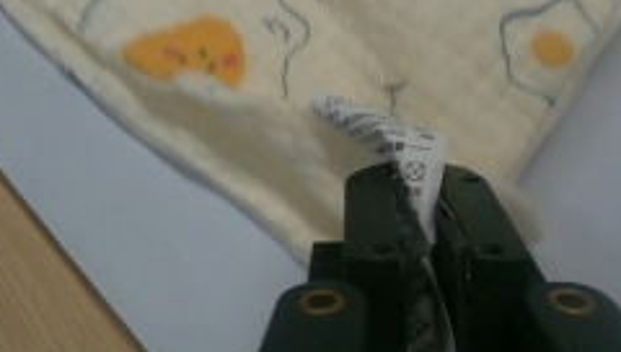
Please report the distance between the lens and pixel [464, 298]. [centimetres] Format: JSON
Answer:
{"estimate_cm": 7.4}
pixel [384, 122] or the cloth at [360, 1] nearer to camera
Format: JSON
Answer:
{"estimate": "pixel [384, 122]"}
What distance is pixel [216, 154] from the camera at, in centimetres? Format: JSON
Answer:
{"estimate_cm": 16.6}
How far does pixel [231, 216] lie from the point of view of this shot, in centimetres? Format: JSON
Answer:
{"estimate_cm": 15.7}
